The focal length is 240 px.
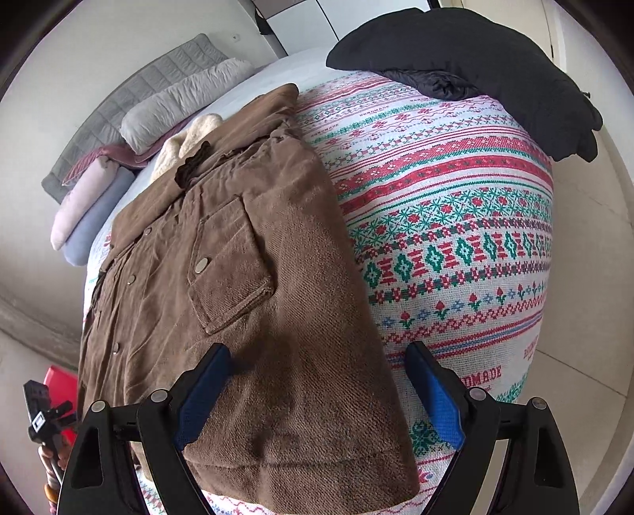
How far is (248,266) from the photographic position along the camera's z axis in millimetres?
147

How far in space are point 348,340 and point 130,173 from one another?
5.107ft

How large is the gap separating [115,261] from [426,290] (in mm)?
549

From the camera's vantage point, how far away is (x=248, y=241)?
161mm

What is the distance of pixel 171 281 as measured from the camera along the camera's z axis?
211mm

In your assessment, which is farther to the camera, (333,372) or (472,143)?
(472,143)

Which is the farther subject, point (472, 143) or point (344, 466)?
point (472, 143)

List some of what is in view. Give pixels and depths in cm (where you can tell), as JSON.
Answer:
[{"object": "red box", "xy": [60, 380]}, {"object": "black garment", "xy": [476, 67]}, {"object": "bedspread", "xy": [456, 222], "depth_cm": 12.0}]

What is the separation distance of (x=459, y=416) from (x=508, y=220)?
10.9 cm

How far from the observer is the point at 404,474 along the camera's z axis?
63mm

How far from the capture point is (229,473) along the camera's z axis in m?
0.08

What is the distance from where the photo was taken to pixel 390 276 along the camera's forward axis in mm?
125

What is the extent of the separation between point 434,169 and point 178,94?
158.0 cm

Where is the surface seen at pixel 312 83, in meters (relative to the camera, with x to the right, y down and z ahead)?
(-0.011, -0.471, 0.459)

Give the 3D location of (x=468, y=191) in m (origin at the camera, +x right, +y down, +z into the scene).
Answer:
(0.094, -0.054, 0.125)

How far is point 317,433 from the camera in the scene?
79mm

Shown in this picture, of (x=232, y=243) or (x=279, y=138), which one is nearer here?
(x=232, y=243)

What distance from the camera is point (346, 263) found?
12.0cm
